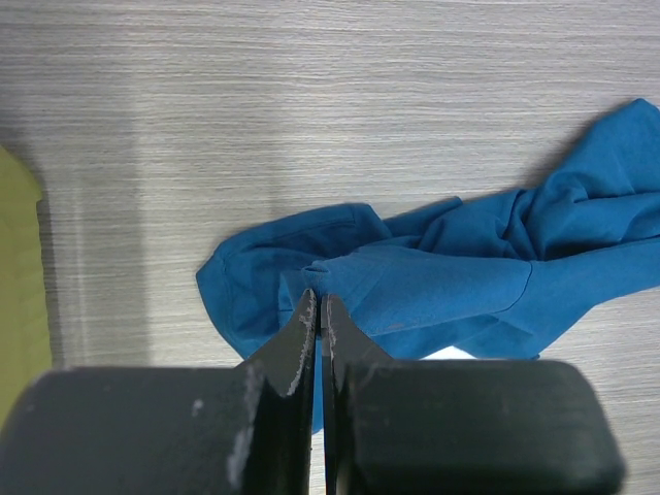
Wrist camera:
Could you estimate how far pixel 538,248 is from the camera? A rough figure will do. Tell me briefly.
Answer: It's about 34 cm away.
camera to pixel 108,28 distance pls
A rough figure will do. Tell me briefly.
Answer: The depth is 30 cm.
Taking 17 cm as the threshold, is pixel 196,73 beyond it from the camera?
Answer: Yes
What is the direct line distance between pixel 59,405 and pixel 196,73? A rough figure will do. Tell me briefly.
Answer: About 33 cm apart.
